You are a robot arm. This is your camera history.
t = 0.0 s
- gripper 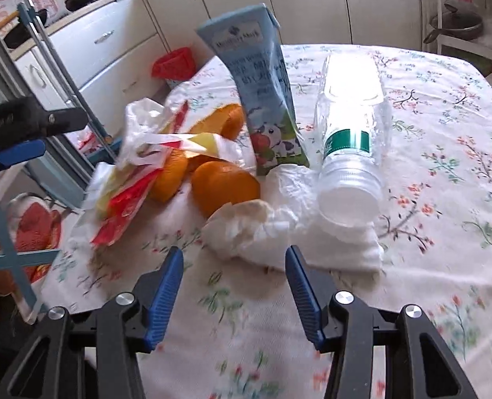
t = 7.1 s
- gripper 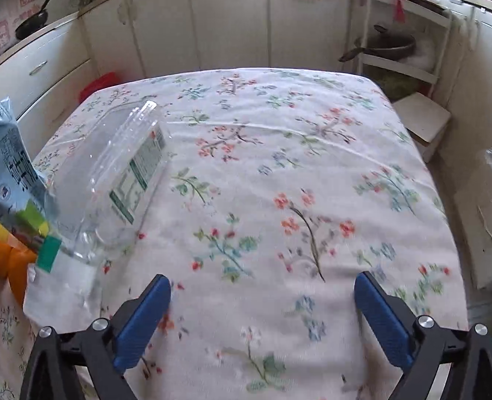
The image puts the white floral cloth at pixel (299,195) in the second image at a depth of 14.7cm.
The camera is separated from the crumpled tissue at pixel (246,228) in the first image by 14.6cm.
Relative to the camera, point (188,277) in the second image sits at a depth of 12.0cm.
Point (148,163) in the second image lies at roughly 14.4cm from the camera.
